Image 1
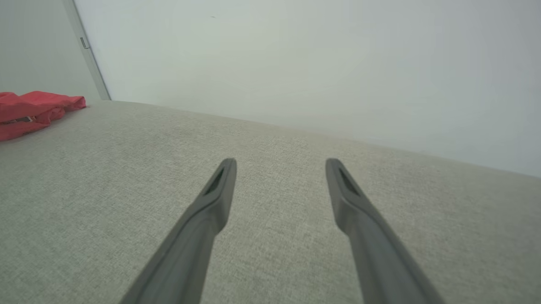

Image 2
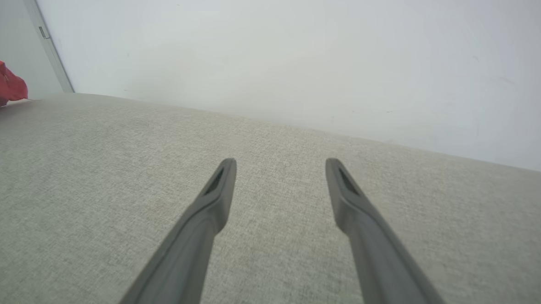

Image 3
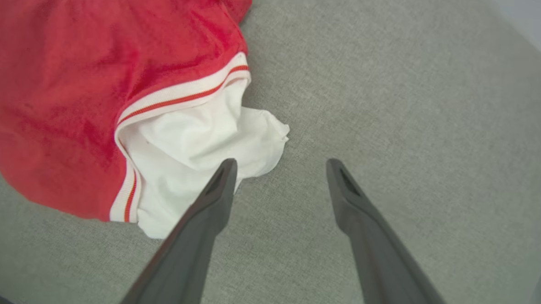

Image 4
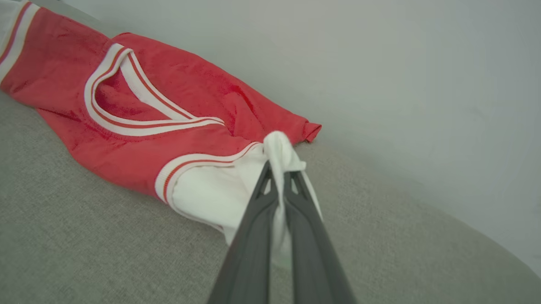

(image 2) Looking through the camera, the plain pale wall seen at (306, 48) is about 448 millimetres away.
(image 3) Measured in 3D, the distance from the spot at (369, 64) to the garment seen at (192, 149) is 158 millimetres.
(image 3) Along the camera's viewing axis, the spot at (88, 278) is 171 millimetres out.
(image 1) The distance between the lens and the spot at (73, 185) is 225 millimetres.
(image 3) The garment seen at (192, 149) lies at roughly 142 millimetres from the camera.
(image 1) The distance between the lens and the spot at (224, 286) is 137 millimetres.
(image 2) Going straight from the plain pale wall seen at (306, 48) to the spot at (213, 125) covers 262 millimetres.
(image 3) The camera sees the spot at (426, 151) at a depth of 192 millimetres.
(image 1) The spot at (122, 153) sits 278 millimetres from the camera.
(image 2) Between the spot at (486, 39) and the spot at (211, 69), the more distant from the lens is the spot at (211, 69).
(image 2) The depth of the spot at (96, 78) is 740 millimetres.
